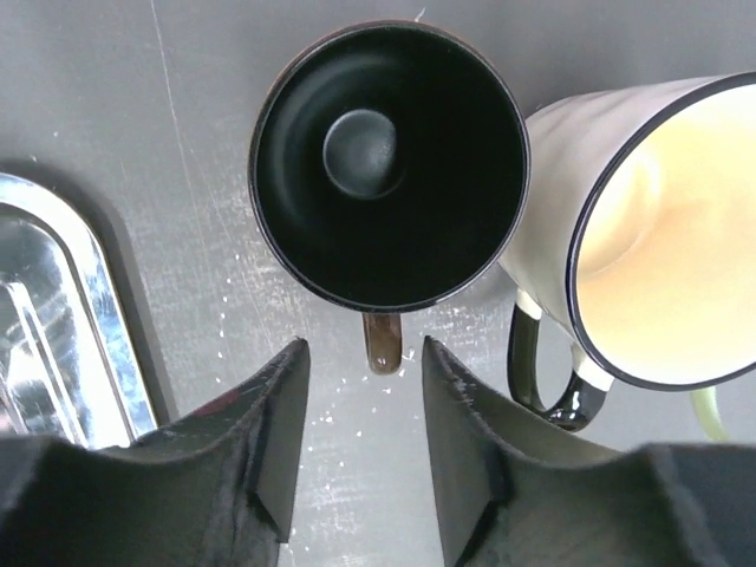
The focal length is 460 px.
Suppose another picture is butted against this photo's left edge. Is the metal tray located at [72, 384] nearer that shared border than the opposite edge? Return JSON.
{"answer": "yes"}

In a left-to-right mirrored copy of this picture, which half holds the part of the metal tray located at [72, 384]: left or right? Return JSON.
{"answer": "right"}

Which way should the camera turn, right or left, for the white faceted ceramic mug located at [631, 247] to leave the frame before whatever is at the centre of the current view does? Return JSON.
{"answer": "left"}

